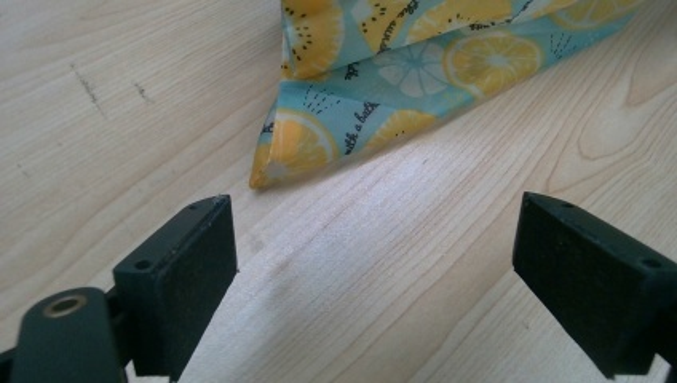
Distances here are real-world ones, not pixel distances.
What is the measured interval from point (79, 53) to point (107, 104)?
0.126ft

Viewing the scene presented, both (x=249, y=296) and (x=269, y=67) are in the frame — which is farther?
(x=269, y=67)

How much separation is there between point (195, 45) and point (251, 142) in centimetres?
6.8

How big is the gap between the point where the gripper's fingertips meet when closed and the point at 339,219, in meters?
0.042

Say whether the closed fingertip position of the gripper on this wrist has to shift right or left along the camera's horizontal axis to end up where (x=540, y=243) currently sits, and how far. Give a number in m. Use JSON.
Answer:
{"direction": "right", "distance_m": 0.041}

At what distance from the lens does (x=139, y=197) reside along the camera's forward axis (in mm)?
156

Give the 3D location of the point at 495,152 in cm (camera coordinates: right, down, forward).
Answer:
(7.6, -1.9, 16.7)

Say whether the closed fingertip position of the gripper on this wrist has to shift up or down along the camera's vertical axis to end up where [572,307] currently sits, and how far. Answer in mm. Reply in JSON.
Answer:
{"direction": "down", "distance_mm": 19}

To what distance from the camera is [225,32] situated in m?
0.188

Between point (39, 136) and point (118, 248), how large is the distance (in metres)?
0.073

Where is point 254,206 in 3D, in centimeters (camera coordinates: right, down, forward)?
(-3.8, 0.7, 15.6)

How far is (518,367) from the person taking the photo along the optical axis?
0.445ft

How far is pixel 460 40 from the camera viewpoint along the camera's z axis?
0.184 m

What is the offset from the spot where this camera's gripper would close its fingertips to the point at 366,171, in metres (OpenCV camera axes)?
(0.003, -0.017, 0.049)

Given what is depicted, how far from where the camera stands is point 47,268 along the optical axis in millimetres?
145

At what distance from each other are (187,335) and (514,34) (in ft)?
0.665

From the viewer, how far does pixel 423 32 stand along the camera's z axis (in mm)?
149

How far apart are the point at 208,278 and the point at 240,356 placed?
7.0 cm

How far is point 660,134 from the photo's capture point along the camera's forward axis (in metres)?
0.172

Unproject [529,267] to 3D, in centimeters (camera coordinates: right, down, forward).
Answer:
(5.1, 2.0, 9.2)

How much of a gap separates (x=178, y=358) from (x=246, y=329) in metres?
0.073

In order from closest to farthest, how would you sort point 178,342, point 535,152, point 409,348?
point 178,342 → point 409,348 → point 535,152

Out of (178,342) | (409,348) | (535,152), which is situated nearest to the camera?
(178,342)

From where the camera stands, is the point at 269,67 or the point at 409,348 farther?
the point at 269,67

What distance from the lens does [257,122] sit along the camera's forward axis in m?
0.170

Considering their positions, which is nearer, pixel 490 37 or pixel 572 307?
pixel 572 307

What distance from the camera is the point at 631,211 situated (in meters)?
0.158
